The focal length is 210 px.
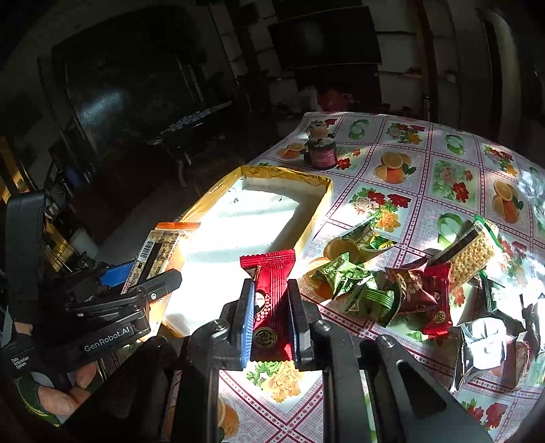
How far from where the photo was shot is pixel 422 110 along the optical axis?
1380mm

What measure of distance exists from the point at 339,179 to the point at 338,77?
224.1 centimetres

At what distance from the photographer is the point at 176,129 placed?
150.7cm

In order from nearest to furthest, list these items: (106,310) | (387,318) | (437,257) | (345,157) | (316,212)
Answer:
(106,310) < (387,318) < (437,257) < (316,212) < (345,157)

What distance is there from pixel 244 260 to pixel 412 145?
415 mm

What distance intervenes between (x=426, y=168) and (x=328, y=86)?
2.291 m

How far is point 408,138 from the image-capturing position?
34.7 centimetres

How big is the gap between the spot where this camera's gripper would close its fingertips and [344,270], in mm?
99

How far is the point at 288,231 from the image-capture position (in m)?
0.300

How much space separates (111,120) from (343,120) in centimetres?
289.6

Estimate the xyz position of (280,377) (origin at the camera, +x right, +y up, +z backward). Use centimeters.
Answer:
(1.0, -13.9, -16.4)

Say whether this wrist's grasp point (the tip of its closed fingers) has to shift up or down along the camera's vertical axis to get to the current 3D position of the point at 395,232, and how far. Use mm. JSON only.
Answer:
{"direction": "up", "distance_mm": 33}

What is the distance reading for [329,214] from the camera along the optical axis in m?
0.305

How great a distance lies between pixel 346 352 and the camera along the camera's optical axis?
0.197 ft

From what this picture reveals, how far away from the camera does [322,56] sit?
5.490 ft

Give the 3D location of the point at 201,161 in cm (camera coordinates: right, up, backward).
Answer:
(-55.7, 56.5, -158.9)

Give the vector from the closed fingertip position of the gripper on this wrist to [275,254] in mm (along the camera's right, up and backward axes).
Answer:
(2, 21, -2)

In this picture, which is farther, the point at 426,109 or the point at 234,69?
the point at 234,69

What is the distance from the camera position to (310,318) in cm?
8.4

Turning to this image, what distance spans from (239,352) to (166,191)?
8.922 feet

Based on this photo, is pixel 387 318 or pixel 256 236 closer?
pixel 387 318

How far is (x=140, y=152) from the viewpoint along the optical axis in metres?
2.293

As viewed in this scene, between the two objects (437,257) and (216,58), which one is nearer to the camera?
(437,257)

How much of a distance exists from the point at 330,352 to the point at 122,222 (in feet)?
9.853

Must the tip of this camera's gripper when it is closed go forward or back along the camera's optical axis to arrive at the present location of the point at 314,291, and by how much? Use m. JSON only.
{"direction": "forward", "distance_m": 0.094}

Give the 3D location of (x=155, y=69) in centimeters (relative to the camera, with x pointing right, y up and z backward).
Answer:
(-165.3, 232.7, -202.1)

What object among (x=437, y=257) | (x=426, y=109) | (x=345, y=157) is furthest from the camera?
(x=426, y=109)
